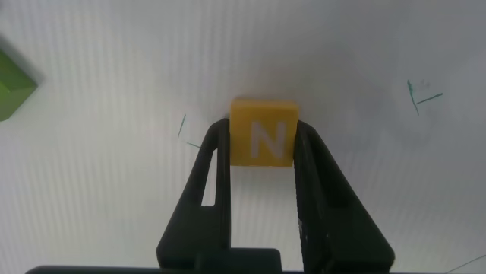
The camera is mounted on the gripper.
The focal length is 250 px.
the block seen at (262, 120) depth from viewpoint: 5 inches
